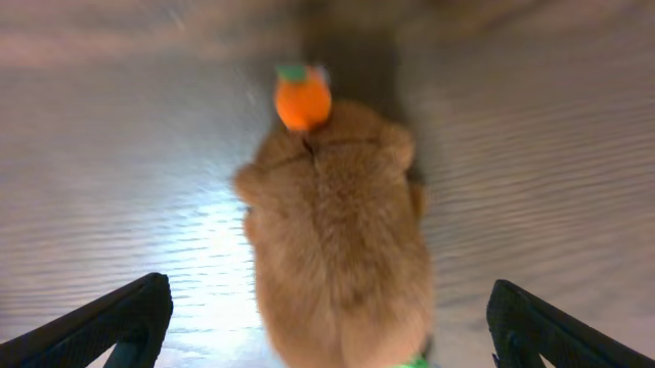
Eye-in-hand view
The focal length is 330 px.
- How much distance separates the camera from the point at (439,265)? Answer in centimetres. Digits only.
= 19.5
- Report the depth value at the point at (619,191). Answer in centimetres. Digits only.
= 18.3
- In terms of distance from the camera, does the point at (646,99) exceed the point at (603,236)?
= nope
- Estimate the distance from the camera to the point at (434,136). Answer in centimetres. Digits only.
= 17.1
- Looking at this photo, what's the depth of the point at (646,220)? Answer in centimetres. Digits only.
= 19.0
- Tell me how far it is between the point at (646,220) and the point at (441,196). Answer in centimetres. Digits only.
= 12.3
